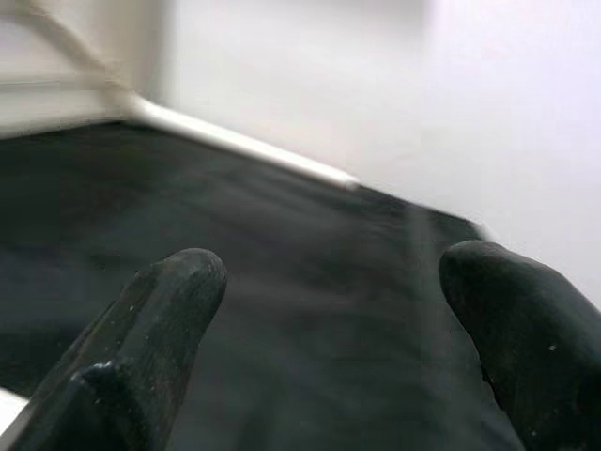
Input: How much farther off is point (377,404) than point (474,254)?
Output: about 5.2 inches
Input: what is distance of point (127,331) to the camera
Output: about 2.4 inches
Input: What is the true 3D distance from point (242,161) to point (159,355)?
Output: about 20.2 inches
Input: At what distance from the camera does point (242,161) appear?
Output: about 22.1 inches
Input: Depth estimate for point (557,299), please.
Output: about 2.6 inches
